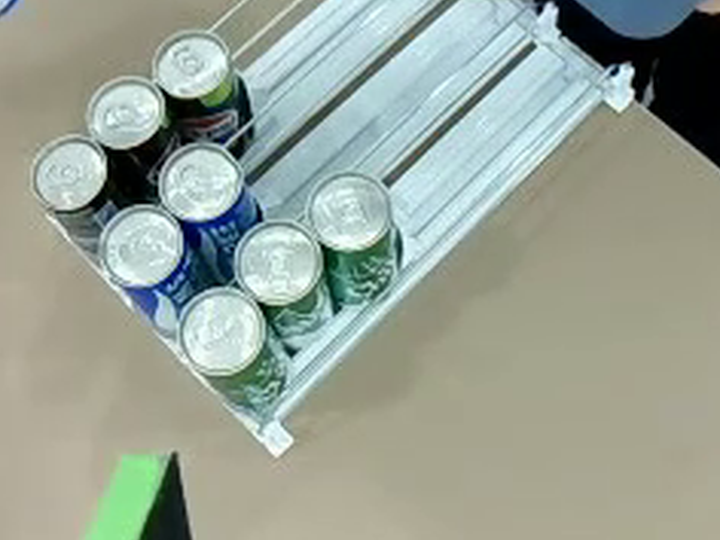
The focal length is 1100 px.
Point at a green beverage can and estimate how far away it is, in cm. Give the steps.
Pixel: (352, 218)
Endpoints: (321, 246), (395, 228)
Span in pixels = √((395 - 321)² + (246 - 228)²) = 76 px
Actual span ≈ 4.5 cm
Depth = focal length · actual span / span in pixels = 1100 · 4.5 / 76 = 65.1 cm
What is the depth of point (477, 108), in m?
0.83
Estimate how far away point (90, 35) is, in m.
0.85
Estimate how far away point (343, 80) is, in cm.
83.1
